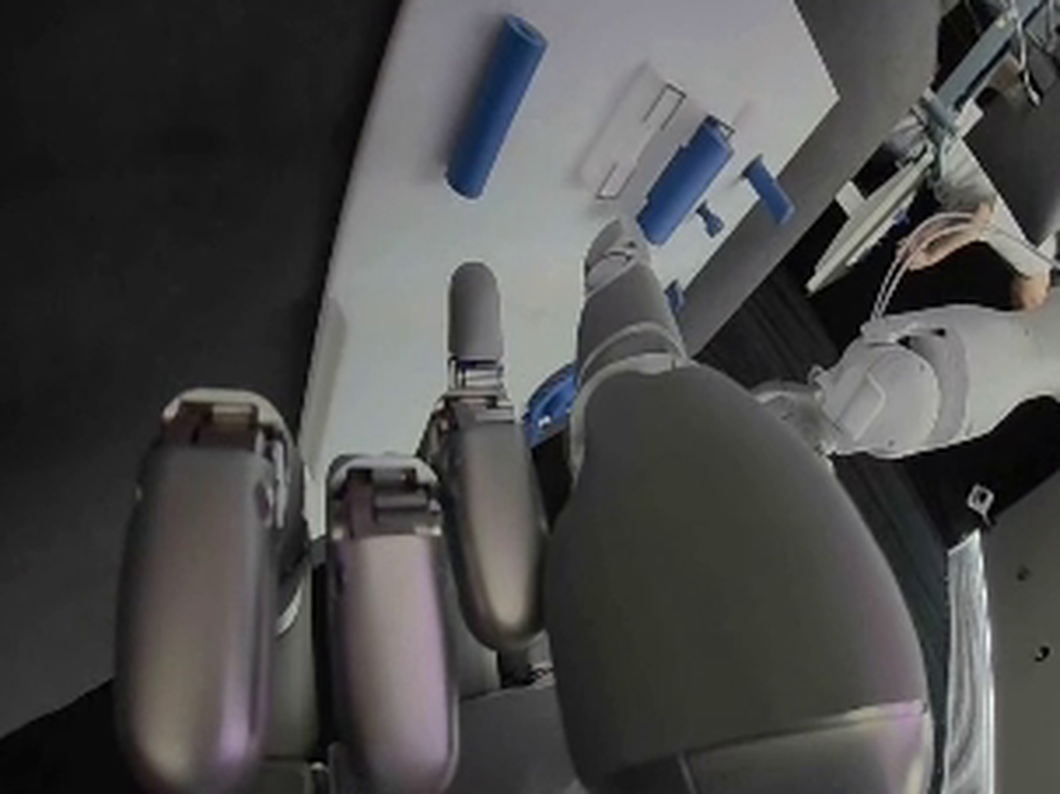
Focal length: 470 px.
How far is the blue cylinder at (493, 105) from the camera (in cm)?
12.9
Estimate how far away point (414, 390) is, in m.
0.249
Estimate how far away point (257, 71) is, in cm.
9.2
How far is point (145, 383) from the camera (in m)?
0.128
